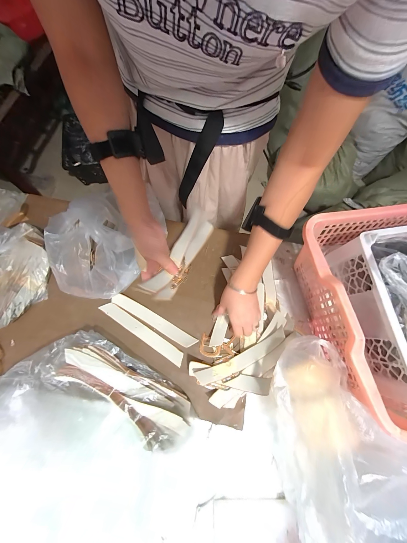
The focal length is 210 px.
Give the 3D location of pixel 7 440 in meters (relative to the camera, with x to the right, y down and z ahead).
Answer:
(-0.339, 0.292, 0.357)

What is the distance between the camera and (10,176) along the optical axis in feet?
3.805

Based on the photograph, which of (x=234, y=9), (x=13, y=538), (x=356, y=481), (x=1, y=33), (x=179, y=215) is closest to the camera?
(x=234, y=9)

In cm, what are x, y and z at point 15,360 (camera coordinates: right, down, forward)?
(-41.6, 19.6, 45.8)

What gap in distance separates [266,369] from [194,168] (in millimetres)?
438

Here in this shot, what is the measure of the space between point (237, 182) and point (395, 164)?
1.507m

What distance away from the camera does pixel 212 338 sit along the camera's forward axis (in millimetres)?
470

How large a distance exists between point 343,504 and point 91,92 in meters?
0.613

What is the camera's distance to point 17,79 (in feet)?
3.350

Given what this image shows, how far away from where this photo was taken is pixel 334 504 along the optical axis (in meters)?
0.263

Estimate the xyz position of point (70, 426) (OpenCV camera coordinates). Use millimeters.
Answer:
(-252, 293, 391)

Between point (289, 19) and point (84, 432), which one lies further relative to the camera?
point (84, 432)

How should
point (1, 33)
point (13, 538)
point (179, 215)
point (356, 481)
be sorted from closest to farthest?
point (356, 481) → point (13, 538) → point (179, 215) → point (1, 33)

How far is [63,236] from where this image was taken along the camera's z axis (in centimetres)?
47.1

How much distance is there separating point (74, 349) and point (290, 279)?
0.521 metres

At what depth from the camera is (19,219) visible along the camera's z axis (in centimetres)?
57.0

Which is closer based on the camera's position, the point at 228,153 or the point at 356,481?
the point at 356,481

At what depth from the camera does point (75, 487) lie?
0.371 meters

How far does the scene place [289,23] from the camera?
0.181 m

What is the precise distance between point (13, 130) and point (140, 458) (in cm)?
168.9

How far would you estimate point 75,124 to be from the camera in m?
1.431

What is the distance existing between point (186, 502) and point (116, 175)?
60.2cm
